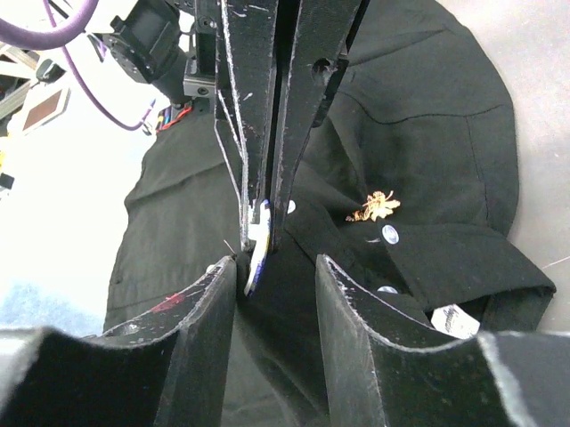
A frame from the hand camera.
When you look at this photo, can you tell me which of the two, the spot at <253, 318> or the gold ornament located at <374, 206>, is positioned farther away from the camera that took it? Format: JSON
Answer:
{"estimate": "gold ornament located at <374, 206>"}
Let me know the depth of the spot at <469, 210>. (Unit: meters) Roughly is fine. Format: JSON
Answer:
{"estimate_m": 0.26}
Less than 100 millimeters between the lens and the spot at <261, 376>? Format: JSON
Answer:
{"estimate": false}
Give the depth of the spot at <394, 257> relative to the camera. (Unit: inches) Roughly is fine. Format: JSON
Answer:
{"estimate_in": 8}
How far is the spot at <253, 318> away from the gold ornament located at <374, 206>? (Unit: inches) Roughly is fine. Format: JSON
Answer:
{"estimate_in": 6}
